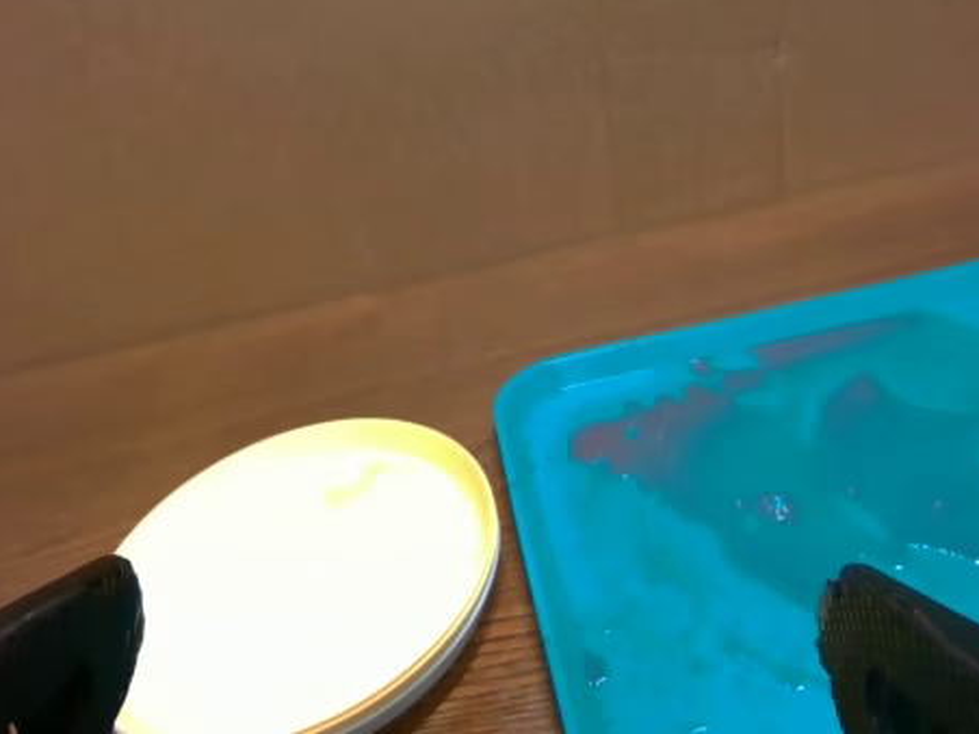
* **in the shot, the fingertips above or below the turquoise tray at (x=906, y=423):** below
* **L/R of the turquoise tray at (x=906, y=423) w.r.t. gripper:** right
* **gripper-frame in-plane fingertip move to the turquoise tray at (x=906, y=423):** 8.2 in right; 4.5 in down
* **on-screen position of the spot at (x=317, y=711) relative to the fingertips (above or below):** below
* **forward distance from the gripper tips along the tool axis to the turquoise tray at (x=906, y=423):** 8.7 in
